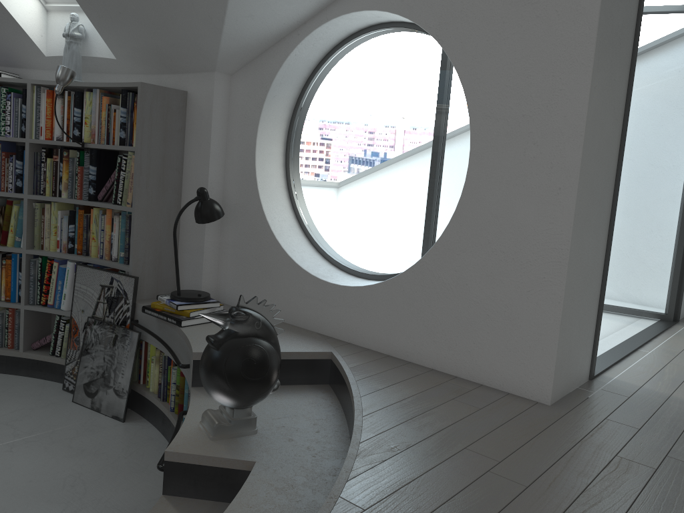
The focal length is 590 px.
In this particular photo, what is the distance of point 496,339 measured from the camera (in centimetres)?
268

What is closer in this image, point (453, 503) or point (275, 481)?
point (453, 503)

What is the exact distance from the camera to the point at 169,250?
3926 mm

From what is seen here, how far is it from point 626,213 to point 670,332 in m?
22.6

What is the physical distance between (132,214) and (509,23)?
96.6 inches

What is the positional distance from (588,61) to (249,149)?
2054mm

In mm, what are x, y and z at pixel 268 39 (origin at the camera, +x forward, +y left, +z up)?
(3454, 431, 1165)

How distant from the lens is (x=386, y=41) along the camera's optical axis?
3264 centimetres

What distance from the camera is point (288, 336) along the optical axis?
325 cm

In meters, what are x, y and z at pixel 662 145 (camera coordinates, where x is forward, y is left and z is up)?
(23.95, -12.98, 3.78)

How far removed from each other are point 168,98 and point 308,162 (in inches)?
1167

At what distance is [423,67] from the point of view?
32977 millimetres

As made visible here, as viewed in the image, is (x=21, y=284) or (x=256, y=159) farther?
(x=21, y=284)

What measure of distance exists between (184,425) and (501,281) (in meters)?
1.50

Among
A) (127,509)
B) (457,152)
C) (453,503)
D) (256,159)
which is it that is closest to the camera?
(453,503)

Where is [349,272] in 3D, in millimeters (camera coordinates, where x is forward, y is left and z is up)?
(3551, -42, -201)

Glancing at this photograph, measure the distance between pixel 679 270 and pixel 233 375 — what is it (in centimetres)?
370

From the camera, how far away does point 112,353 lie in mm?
3688

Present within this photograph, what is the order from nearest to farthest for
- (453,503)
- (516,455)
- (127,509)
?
(453,503), (516,455), (127,509)

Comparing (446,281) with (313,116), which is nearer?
(446,281)

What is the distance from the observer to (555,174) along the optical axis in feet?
8.16

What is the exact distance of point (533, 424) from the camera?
2.31 m

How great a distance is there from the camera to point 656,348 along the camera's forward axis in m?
3.69
